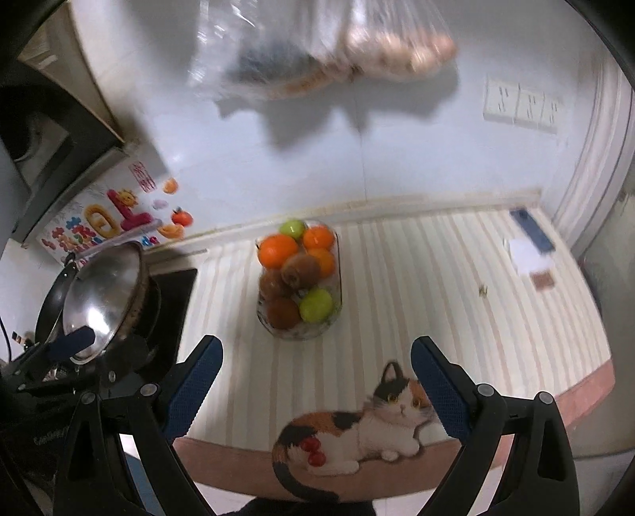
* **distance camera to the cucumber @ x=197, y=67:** not in the image
* **pixel x=437, y=454 depth value:** 259mm
* **green apple position in the image:** x=316, y=305
* **depth to pixel x=493, y=274:** 412mm
* **printed calico cat position in the image:** x=357, y=433
